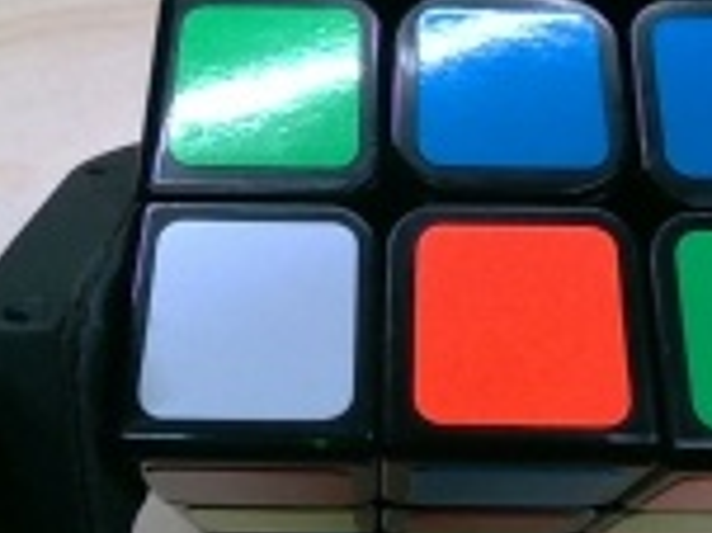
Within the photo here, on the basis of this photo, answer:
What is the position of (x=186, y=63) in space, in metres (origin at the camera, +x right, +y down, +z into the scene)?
(-0.013, -0.015, 0.076)

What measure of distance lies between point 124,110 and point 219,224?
0.367ft

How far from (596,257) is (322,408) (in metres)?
0.020

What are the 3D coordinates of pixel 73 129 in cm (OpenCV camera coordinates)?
(-4.8, -2.4, 17.5)

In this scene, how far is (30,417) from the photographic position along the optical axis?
6.5 centimetres

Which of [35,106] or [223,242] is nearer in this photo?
[223,242]

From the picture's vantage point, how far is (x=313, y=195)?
0.071m

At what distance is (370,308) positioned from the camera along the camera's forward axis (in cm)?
6.7

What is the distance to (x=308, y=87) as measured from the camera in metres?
0.075

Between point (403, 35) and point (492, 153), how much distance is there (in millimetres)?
12

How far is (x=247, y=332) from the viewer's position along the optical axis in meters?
0.067

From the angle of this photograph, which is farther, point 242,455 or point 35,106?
point 35,106

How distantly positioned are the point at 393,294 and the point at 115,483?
2.3 centimetres

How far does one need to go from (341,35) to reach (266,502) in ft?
0.116

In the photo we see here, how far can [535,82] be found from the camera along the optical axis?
0.074m

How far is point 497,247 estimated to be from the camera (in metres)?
0.068

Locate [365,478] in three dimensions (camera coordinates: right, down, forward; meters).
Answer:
(0.001, 0.014, 0.070)

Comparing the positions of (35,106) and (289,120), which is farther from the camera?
(35,106)

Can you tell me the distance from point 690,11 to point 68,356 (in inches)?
2.01

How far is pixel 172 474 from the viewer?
69mm

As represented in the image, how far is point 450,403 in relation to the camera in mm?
64
